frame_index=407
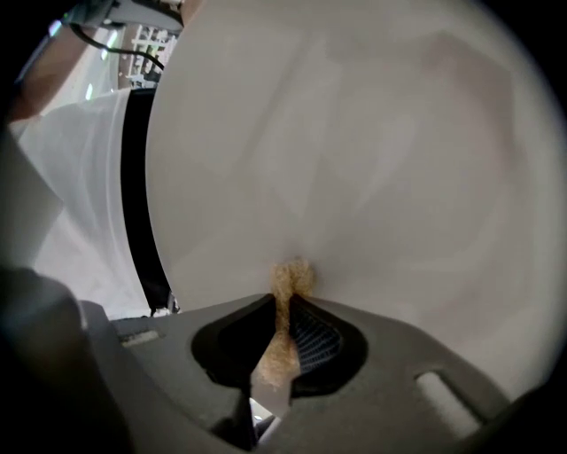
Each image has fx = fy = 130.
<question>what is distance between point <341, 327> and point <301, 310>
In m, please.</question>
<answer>0.033</answer>
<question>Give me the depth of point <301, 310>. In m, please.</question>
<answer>0.083</answer>
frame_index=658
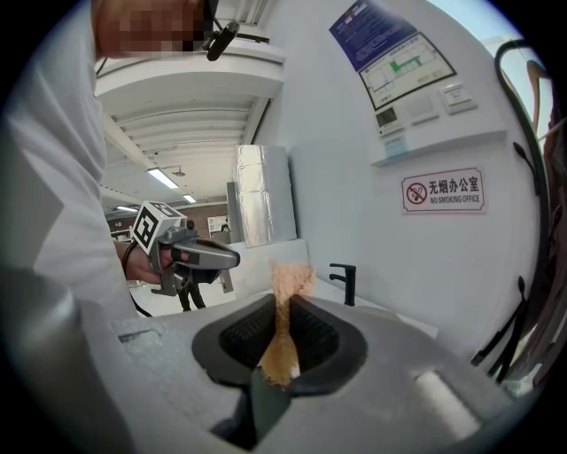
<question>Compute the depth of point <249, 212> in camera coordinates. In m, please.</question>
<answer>0.823</answer>
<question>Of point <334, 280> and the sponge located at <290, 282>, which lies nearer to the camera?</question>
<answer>sponge located at <290, 282></answer>
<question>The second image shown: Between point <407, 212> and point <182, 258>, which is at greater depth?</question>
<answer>point <407, 212></answer>
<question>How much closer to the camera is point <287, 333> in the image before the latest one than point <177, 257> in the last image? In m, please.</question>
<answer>0.087</answer>
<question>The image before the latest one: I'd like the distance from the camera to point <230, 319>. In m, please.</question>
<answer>0.060</answer>
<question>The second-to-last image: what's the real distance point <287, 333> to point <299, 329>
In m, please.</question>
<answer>0.018</answer>
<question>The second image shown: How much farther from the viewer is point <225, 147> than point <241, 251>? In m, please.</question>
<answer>1.520</answer>
